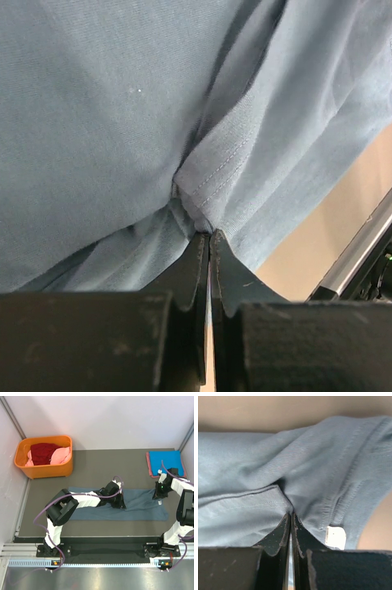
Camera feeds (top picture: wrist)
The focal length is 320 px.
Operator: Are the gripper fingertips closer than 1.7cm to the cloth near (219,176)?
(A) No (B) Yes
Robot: A
